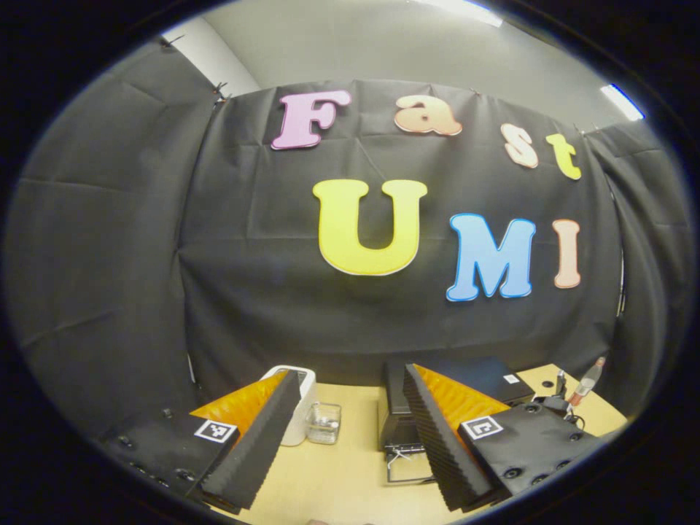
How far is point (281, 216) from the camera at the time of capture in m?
0.724

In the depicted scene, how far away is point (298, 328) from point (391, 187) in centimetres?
60.0

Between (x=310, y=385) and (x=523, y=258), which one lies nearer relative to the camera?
(x=310, y=385)

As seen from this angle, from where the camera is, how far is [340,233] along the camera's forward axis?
2.339 feet

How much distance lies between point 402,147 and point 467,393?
0.813 metres

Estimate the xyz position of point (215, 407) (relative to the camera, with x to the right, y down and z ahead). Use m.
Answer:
(-0.065, 0.080, 0.078)

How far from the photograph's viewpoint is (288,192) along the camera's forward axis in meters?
0.724

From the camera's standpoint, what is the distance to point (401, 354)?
713 millimetres

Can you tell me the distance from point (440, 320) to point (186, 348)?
3.007 feet

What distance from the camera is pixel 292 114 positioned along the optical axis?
724 millimetres

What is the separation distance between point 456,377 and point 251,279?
688 mm

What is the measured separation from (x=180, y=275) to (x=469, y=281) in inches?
39.82

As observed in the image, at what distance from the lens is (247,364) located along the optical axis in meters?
0.755

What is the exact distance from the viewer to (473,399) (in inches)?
3.39

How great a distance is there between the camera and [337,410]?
0.487 metres

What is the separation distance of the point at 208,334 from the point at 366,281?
0.649 meters

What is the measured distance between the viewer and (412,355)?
0.712m

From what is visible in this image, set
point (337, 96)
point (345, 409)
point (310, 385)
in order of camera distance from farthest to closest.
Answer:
1. point (337, 96)
2. point (345, 409)
3. point (310, 385)

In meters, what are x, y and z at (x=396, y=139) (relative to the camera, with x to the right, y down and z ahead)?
(0.163, -0.488, 0.701)

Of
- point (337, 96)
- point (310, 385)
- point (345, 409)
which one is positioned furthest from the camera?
point (337, 96)

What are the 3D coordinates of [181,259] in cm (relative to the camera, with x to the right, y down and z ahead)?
(-62.2, -1.6, 70.2)

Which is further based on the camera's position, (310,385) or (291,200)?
(291,200)

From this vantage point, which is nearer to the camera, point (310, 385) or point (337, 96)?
point (310, 385)
